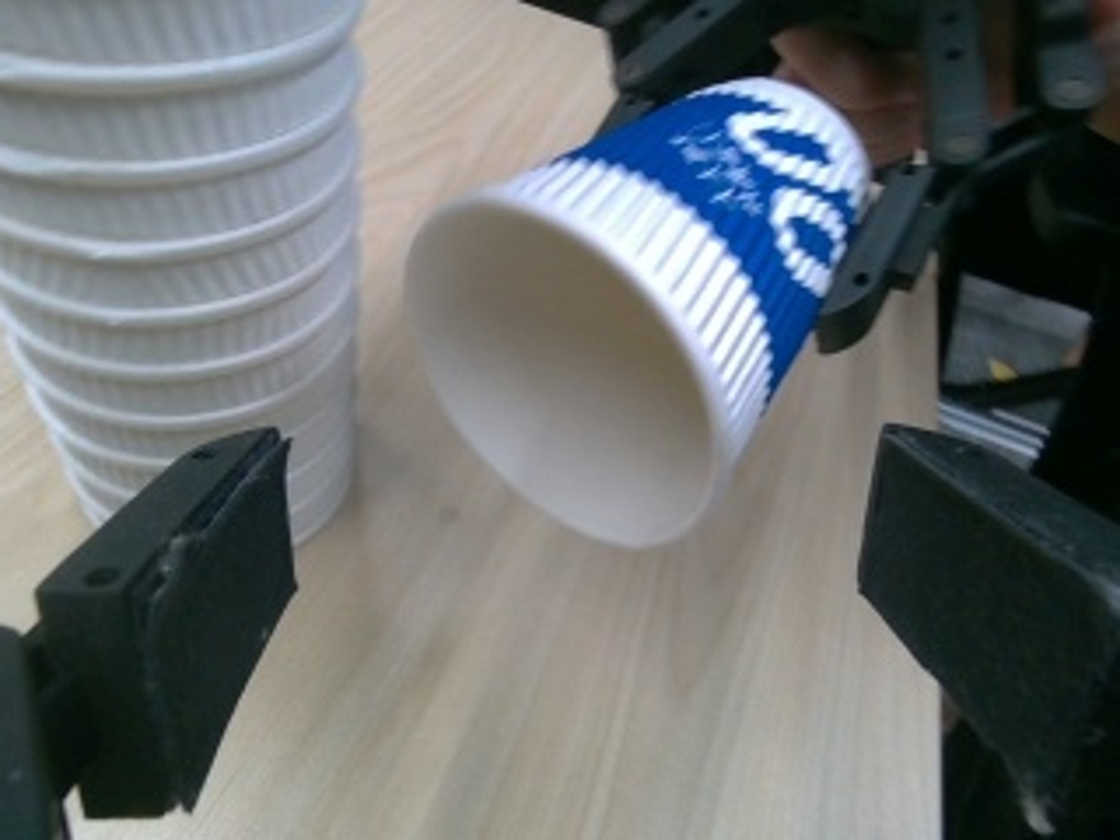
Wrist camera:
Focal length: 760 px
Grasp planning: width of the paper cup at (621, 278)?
65 millimetres
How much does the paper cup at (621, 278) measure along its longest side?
97 millimetres
